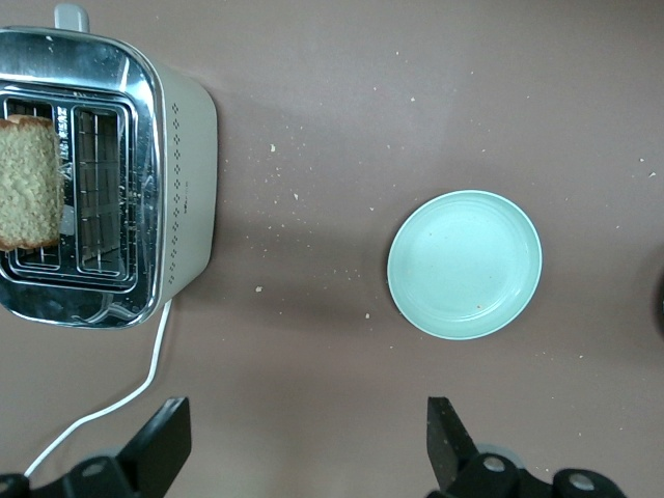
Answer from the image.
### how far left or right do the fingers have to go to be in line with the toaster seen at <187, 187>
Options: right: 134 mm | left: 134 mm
left: 134 mm

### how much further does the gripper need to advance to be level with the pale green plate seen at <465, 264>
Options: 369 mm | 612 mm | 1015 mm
369 mm

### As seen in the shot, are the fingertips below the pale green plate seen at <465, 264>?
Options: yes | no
yes

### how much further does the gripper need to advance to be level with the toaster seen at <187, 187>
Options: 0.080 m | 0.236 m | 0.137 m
0.236 m

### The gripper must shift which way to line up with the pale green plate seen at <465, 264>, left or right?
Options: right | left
right

